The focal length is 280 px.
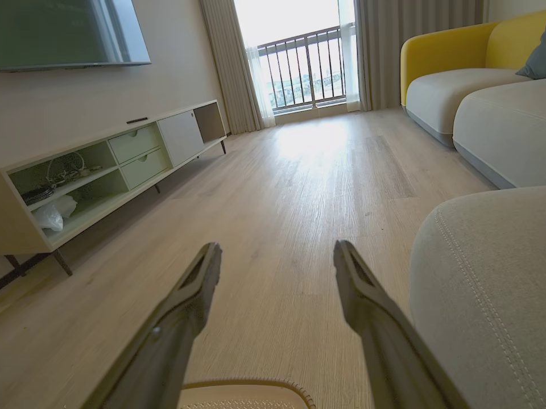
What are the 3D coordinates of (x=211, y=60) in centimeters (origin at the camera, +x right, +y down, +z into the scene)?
(-72.5, -170.9, 335.7)

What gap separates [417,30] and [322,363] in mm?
3345

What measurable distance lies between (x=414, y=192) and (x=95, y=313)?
4.327ft

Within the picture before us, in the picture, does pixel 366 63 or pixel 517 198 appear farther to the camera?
pixel 366 63

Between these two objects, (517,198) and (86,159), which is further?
(86,159)

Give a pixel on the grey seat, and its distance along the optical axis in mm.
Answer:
(503, 283), 300 mm

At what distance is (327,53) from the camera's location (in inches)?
127.72

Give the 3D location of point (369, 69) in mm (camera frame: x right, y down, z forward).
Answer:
(1048, -1474, 3067)

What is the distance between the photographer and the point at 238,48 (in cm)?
323.2

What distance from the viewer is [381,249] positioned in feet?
3.079

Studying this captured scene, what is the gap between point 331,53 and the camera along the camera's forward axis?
323.7cm

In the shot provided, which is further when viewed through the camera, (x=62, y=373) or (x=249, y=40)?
(x=249, y=40)

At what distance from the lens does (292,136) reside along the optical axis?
110.06 inches

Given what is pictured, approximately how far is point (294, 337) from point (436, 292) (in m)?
0.396

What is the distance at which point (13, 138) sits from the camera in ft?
4.426

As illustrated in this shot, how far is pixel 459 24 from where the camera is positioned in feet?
8.956

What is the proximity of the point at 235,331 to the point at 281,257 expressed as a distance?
326 mm

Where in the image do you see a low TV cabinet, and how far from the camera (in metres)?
(99, 170), 1.462 metres

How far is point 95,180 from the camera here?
156.0cm
